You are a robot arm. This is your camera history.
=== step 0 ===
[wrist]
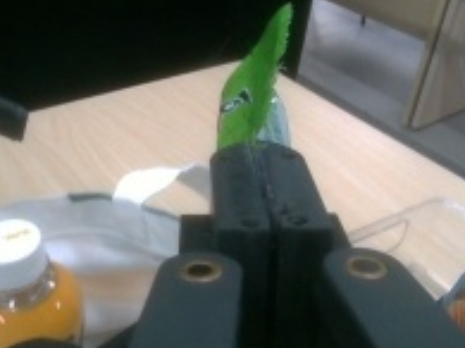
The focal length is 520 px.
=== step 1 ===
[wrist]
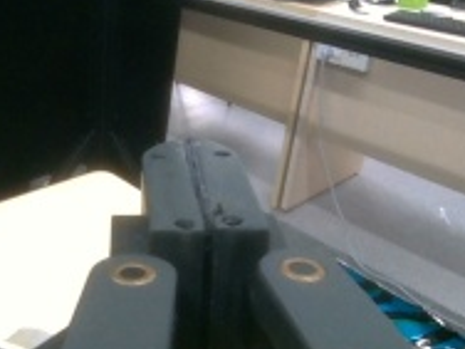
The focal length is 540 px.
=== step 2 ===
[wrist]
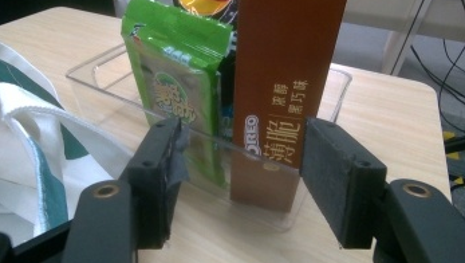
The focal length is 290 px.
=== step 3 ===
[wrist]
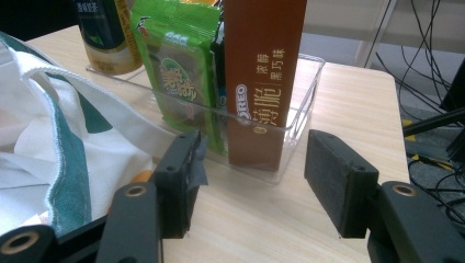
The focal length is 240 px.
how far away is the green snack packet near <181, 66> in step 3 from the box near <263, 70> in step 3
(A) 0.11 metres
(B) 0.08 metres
(B)
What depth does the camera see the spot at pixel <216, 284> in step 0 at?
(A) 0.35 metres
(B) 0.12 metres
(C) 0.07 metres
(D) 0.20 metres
(C)
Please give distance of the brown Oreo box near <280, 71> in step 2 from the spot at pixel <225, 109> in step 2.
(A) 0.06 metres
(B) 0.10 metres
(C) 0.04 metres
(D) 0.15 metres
(A)
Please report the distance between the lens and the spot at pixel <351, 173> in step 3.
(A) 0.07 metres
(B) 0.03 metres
(A)
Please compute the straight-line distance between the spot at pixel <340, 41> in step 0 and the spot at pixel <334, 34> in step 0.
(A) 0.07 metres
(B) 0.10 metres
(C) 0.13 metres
(B)
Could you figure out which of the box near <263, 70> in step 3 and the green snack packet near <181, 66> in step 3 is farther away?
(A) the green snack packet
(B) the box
(A)
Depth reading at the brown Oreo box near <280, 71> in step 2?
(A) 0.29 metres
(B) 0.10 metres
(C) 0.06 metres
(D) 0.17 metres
(D)
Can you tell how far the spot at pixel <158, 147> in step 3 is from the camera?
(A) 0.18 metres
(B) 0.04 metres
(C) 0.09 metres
(A)
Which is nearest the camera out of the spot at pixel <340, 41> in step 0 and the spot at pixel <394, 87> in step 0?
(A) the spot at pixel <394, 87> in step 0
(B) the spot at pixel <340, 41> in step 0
(A)
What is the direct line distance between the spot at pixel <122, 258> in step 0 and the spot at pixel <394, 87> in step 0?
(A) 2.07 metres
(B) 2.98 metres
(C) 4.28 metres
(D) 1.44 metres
(A)
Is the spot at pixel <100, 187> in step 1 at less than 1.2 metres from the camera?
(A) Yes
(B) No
(A)
